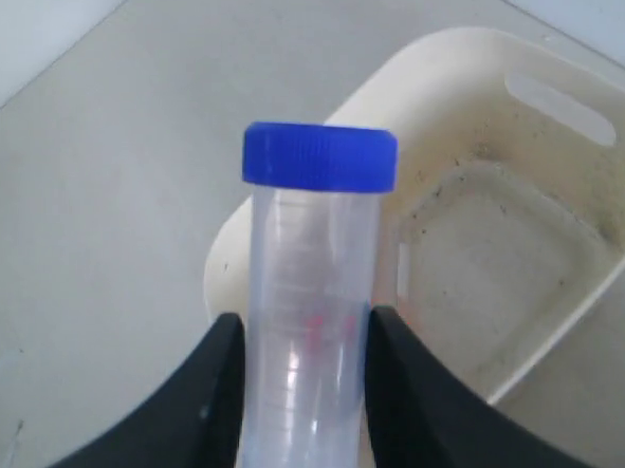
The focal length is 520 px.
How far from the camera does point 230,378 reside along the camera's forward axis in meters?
0.095

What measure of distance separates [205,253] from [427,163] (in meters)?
0.222

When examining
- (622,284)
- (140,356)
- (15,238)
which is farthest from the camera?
(15,238)

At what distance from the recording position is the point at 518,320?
1.232 feet

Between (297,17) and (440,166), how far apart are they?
0.275 m

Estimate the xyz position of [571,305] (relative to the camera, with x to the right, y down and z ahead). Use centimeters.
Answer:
(17.8, 4.9, 36.7)

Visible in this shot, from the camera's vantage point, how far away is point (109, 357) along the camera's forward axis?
48.4 centimetres

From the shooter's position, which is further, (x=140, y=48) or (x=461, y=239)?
(x=140, y=48)

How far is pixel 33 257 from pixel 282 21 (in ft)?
1.251

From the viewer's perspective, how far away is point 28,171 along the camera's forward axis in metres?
0.634

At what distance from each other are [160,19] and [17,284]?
369 mm

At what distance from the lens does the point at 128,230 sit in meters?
0.538

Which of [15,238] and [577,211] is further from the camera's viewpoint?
[15,238]

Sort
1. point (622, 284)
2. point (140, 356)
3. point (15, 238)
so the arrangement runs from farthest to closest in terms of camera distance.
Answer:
point (15, 238) > point (140, 356) > point (622, 284)

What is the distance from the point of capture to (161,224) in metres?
0.527

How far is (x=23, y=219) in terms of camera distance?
60.1cm

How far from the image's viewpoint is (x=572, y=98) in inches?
12.04

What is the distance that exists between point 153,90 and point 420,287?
404 mm

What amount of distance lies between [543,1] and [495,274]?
0.828 ft

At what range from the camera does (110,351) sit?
48.6 centimetres

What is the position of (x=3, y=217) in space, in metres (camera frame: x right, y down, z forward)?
(-0.364, -0.020, 0.614)

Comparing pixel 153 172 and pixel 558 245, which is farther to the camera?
pixel 153 172

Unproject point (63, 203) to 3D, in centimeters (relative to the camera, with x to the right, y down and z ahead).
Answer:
(-28.2, -3.5, 58.9)
